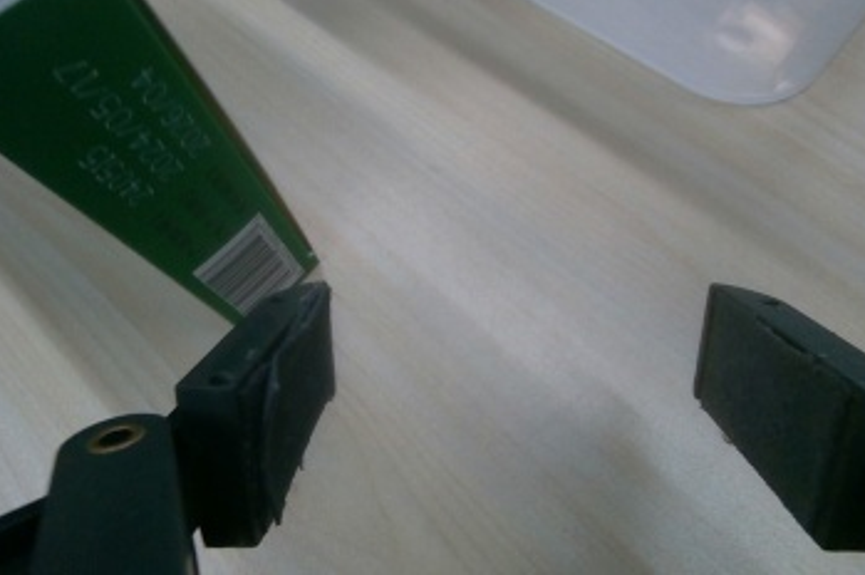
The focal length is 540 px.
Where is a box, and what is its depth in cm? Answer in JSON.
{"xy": [73, 85], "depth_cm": 7.2}
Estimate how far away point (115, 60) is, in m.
0.075
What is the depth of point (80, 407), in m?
0.137
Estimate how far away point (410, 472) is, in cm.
12.8
